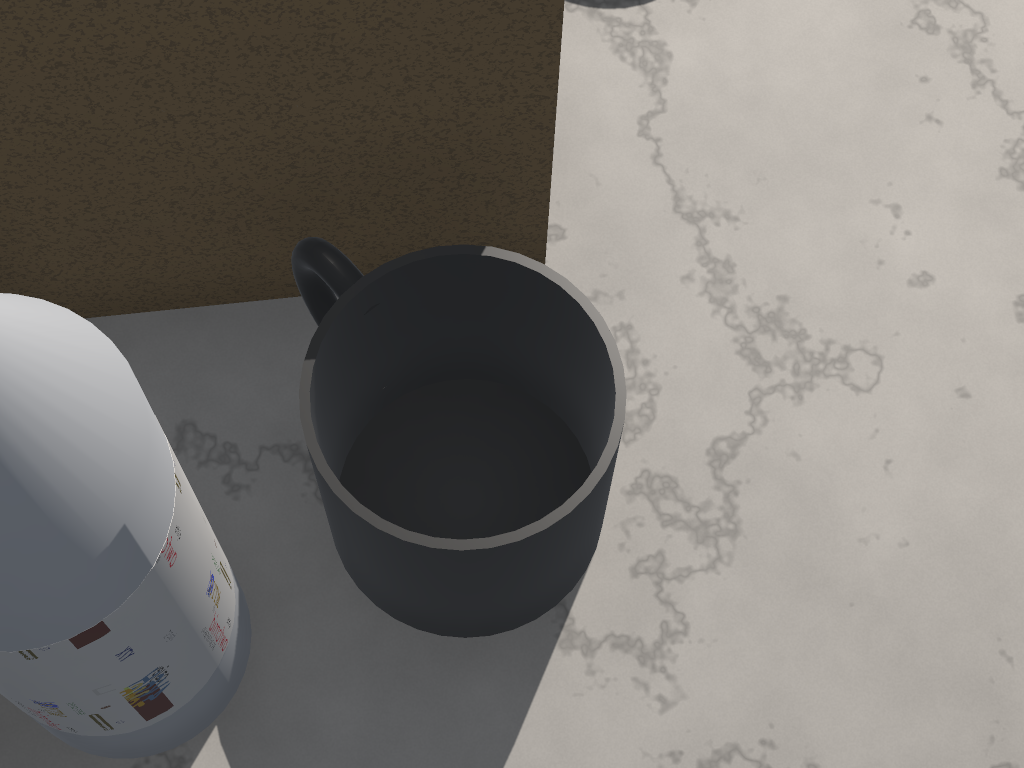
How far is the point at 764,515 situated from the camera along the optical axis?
1.926 feet

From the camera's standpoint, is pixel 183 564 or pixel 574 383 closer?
pixel 183 564

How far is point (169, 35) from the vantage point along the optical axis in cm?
45.6

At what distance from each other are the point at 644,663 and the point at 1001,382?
0.519 ft

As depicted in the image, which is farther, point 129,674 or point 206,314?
point 206,314

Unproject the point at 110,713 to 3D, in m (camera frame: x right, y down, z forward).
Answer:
(-0.111, 0.091, 0.492)

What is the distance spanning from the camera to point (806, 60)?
65.1 centimetres

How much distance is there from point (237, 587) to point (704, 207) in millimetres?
214

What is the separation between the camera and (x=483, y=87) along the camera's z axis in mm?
498

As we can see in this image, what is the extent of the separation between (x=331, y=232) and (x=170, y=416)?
86 mm

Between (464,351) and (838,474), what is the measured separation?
0.13 m

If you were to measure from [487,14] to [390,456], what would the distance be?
177 millimetres

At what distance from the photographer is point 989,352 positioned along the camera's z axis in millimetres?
610

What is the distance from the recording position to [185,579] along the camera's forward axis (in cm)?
45.6

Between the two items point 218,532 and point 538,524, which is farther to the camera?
point 218,532

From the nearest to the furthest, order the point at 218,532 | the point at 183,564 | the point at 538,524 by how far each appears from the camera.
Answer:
the point at 183,564
the point at 538,524
the point at 218,532

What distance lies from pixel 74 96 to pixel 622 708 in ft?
0.82

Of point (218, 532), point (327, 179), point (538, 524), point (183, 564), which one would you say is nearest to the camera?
point (183, 564)

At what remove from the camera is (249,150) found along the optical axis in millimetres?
516

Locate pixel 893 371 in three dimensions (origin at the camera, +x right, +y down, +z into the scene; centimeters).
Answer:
(13.0, -0.4, 60.6)

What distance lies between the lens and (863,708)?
0.56m

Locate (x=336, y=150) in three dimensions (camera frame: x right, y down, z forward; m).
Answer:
(-0.052, -0.069, 0.522)

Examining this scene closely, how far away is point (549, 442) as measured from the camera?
0.59 m
